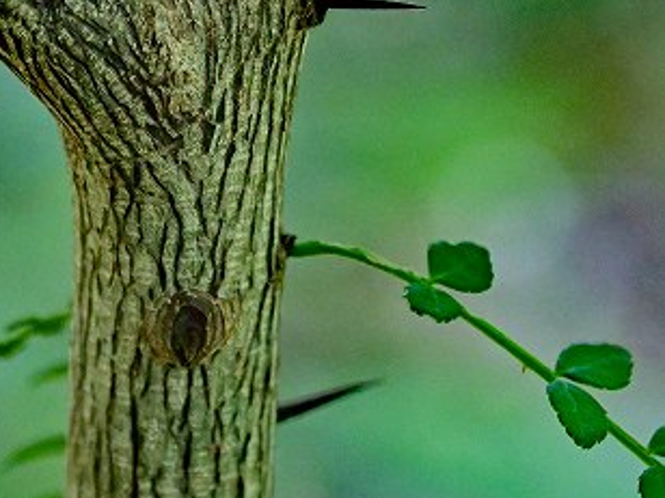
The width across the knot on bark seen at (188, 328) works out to 12 millimetres.
